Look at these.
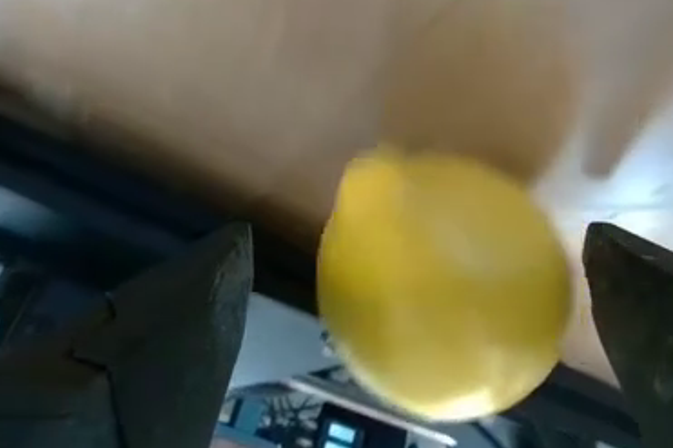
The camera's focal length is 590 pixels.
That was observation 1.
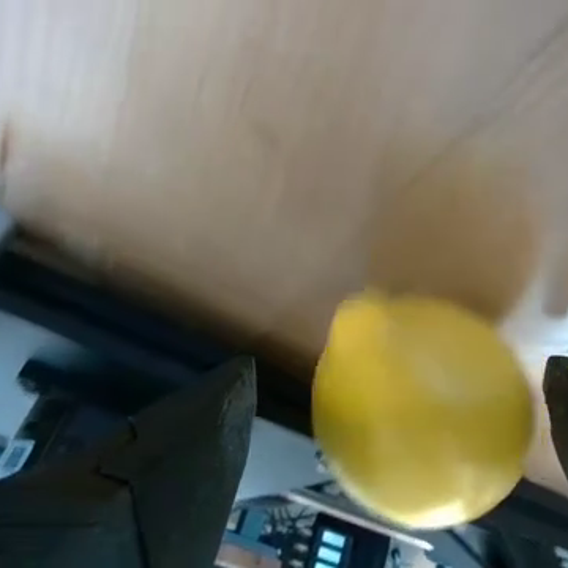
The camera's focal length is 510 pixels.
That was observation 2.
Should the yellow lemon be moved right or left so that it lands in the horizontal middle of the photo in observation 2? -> left
